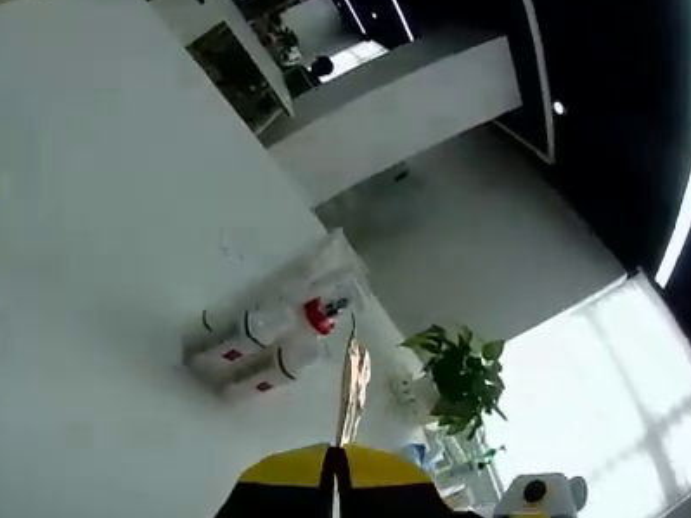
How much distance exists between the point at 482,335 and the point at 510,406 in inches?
22.33

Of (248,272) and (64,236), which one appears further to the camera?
(248,272)

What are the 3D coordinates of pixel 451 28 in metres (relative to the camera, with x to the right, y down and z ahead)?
(0.936, -2.024, 2.654)

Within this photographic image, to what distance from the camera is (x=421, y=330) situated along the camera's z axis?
8.894 ft

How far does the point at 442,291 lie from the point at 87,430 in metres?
2.811

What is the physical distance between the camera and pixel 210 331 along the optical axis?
31.2cm

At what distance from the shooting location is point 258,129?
2.378 metres

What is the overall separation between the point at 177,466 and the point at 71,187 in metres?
0.261

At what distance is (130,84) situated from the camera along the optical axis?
1.426ft

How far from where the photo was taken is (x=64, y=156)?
0.264m

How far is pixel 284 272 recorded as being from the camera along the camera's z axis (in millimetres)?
310

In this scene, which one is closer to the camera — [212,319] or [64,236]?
[64,236]

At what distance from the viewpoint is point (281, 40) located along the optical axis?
9.378 ft

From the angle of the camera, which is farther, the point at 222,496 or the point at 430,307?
the point at 430,307

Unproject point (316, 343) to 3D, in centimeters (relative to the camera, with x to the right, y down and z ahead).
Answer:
(-2.7, 7.9, 33.4)

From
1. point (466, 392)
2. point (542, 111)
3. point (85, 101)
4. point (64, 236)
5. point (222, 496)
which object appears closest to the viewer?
point (64, 236)

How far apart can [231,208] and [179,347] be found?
32.5 centimetres

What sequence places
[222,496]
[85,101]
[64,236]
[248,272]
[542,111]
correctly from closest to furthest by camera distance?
1. [64,236]
2. [222,496]
3. [85,101]
4. [248,272]
5. [542,111]

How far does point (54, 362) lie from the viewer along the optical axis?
0.180m

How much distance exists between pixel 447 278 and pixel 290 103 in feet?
5.896

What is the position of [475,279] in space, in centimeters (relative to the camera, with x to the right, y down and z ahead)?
(102.7, 15.6, 276.6)

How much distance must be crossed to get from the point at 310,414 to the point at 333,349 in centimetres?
25.4

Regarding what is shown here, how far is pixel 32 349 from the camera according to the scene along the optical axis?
166 millimetres
